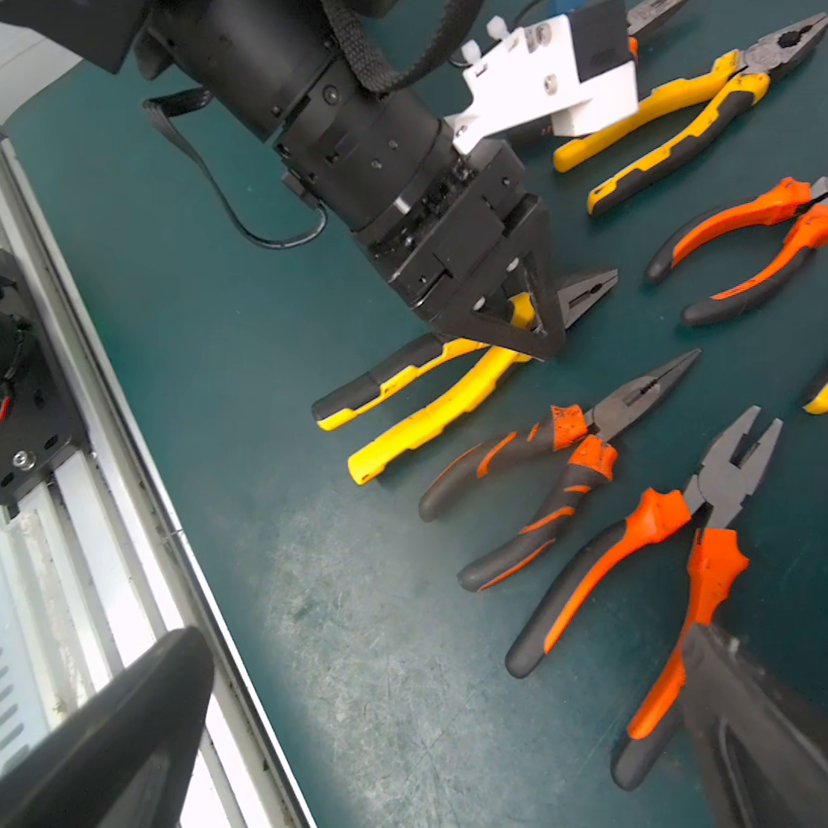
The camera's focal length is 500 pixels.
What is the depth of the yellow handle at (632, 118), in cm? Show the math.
Real size ≈ 12.2 cm
Opposite edges: (553, 158), (739, 65)
Apparent size = √((739 − 553)² + (158 − 65)²) = 208 px
Distance = focal length × real size ÷ apparent size = 500 × 12.2 ÷ 208 = 29.3 cm
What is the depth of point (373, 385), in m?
0.278
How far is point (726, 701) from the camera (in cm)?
8.1
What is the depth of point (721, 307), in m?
0.264
